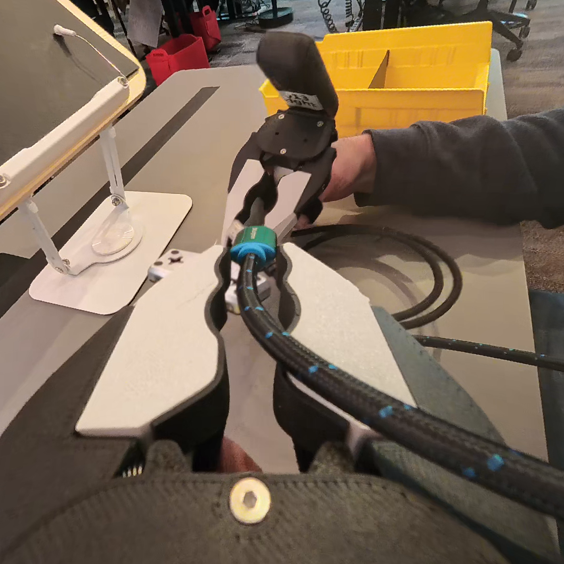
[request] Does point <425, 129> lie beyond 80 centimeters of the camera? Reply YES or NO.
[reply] NO
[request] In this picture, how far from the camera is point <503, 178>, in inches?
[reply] 13.9 inches from the camera.
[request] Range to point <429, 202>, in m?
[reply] Somewhere near 0.383 meters.
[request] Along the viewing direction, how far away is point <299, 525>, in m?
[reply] The depth is 0.048 meters.
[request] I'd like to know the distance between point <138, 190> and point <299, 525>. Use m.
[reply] That's roughly 0.577 meters.
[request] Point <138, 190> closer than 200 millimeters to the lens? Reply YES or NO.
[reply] NO
